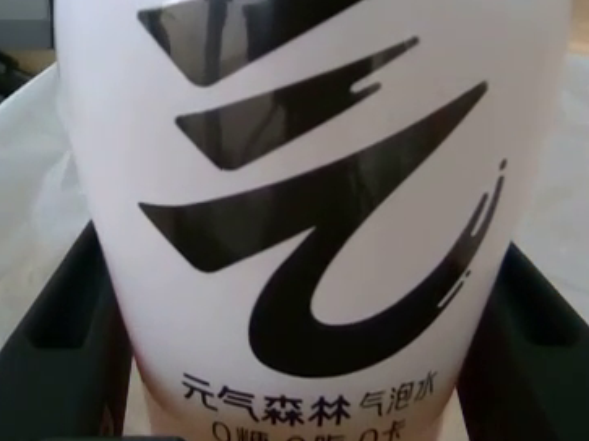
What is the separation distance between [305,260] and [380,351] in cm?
1.9

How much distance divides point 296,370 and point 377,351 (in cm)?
1.1

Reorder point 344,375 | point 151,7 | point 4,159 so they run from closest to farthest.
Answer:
point 151,7, point 344,375, point 4,159

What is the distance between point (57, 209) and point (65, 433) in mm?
81

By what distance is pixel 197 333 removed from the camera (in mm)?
72

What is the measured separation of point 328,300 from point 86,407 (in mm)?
36

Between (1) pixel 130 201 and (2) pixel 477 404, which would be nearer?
(1) pixel 130 201

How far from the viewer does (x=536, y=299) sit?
9.3 centimetres

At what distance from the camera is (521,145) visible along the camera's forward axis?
6.7 cm

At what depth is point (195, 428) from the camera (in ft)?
0.28

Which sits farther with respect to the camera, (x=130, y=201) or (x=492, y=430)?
(x=492, y=430)

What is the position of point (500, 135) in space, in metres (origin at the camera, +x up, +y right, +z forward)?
(0.010, 0.024, 0.063)

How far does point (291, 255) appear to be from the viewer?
2.51 inches

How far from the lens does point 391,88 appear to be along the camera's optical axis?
0.06 meters

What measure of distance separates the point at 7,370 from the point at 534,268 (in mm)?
88

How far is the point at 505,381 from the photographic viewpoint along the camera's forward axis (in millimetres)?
83

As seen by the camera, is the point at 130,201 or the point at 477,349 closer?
the point at 130,201

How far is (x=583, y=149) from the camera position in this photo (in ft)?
0.37

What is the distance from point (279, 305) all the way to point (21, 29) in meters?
0.28

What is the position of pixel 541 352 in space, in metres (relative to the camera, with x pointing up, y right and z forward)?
(-0.019, 0.036, 0.082)

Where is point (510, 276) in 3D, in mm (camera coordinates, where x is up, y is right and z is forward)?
(-10, 38, 99)

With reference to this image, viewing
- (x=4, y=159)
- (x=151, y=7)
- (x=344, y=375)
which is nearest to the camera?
(x=151, y=7)

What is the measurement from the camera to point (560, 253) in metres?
0.12
